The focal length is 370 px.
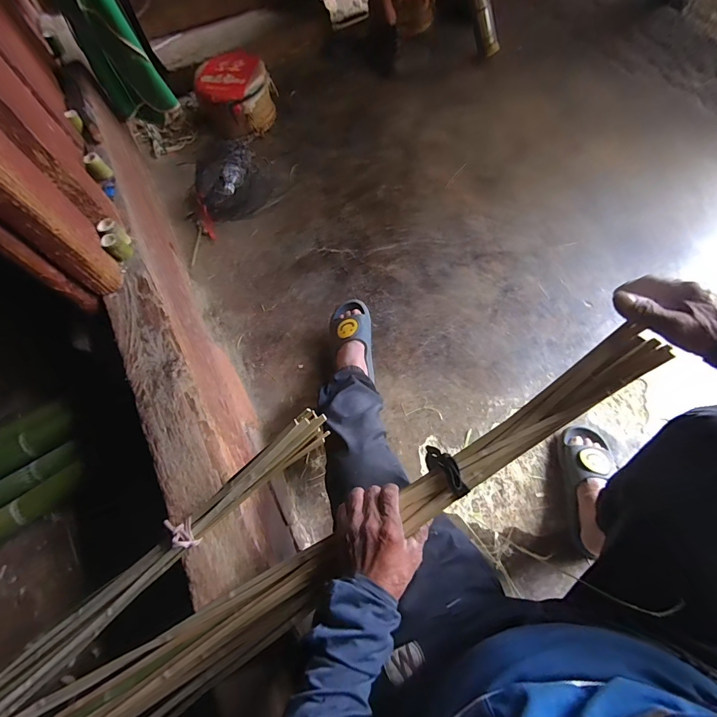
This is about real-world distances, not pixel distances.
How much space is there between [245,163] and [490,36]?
1.163 meters

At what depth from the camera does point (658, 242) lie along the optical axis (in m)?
1.176

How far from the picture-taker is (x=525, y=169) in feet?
4.059

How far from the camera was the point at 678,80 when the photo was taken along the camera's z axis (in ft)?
4.939

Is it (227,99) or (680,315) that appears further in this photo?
(227,99)

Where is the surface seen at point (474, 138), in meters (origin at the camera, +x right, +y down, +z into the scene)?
(0.424, -0.804, 1.337)

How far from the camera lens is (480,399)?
90.7cm

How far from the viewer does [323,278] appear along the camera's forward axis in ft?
3.642

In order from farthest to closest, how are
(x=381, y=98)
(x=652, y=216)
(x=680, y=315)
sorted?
(x=381, y=98) → (x=652, y=216) → (x=680, y=315)

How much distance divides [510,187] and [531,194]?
0.256ft

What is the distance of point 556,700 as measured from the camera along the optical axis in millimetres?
251

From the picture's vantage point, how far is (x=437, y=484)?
17.00 inches

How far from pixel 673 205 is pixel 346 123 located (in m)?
1.209

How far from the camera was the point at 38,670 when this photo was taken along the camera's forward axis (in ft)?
1.865

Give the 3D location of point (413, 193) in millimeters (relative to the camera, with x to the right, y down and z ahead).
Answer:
(190, -567, 1256)

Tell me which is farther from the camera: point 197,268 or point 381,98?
point 381,98

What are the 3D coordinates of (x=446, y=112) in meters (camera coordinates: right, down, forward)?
(0.342, -0.956, 1.424)

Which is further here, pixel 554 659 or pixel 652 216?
pixel 652 216

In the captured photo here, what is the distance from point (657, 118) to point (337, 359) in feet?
4.924

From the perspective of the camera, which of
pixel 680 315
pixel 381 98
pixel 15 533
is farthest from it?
pixel 381 98

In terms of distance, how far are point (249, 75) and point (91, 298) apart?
1.105m

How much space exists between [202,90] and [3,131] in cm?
91.3

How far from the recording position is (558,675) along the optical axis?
0.283m
